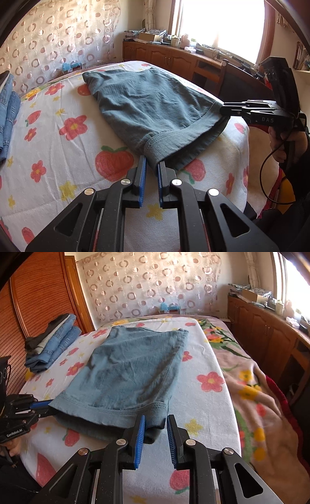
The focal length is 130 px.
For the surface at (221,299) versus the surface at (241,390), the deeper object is the surface at (221,299).
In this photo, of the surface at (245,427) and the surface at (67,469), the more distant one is the surface at (245,427).
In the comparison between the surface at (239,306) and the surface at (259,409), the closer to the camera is the surface at (259,409).
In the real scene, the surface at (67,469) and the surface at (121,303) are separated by 108.0in, point to point.
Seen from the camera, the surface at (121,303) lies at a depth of 88.7in.
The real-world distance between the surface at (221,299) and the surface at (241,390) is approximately 94.1in.
